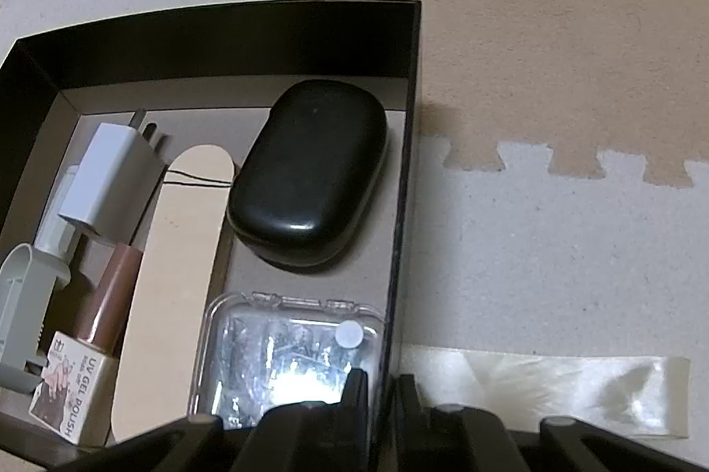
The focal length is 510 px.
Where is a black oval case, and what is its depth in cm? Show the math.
Position in the image: (307, 177)
Endpoints: (267, 263), (356, 86)
Apparent span = √((356 − 267)² + (263 − 86)²) = 198 px
True span ≈ 7.9 cm
Depth = focal length × true span ÷ apparent span = 510 × 7.9 ÷ 198 = 20.3 cm
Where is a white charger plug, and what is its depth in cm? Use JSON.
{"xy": [115, 173], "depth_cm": 19.0}
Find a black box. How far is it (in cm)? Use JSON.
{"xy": [29, 166], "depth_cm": 21.1}
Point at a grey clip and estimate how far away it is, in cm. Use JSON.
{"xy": [9, 317], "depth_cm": 17.3}
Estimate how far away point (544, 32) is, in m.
0.247
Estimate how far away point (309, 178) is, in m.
0.186
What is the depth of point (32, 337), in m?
0.174
